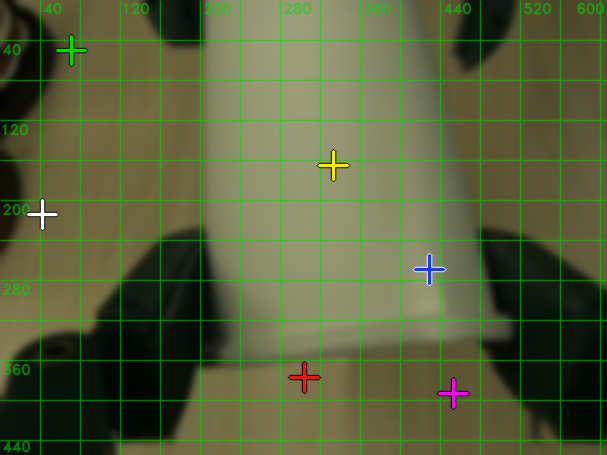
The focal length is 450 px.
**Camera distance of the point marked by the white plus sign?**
24.2 cm

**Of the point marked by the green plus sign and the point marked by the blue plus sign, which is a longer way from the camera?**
the point marked by the green plus sign

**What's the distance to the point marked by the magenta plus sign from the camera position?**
16.0 cm

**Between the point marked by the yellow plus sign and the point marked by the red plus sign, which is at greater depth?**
the point marked by the red plus sign

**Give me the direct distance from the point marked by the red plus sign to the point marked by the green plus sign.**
25.0 cm

